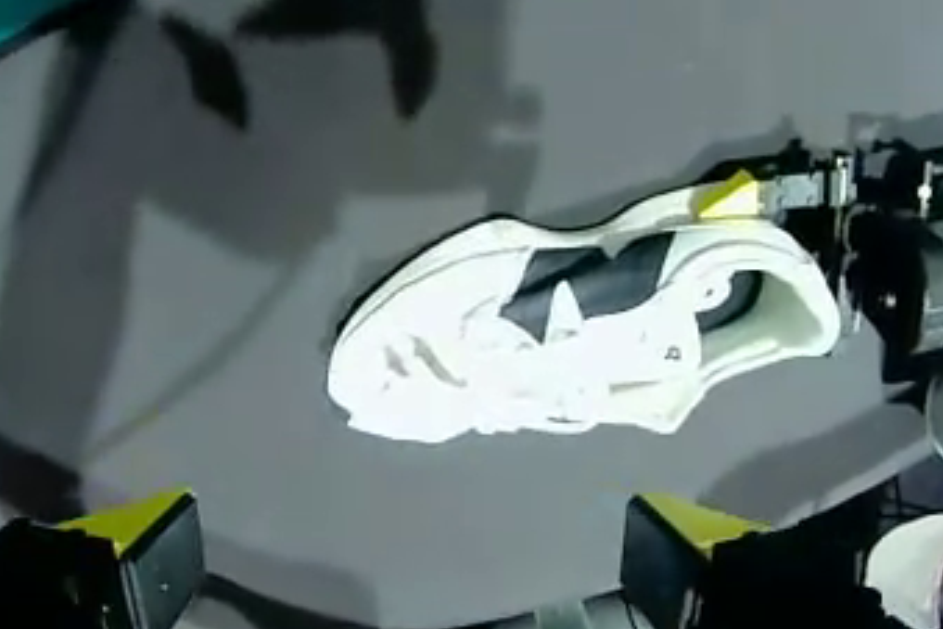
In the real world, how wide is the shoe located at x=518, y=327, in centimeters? Probably around 10.9 cm.
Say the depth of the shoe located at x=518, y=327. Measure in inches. That's 11.8 in.
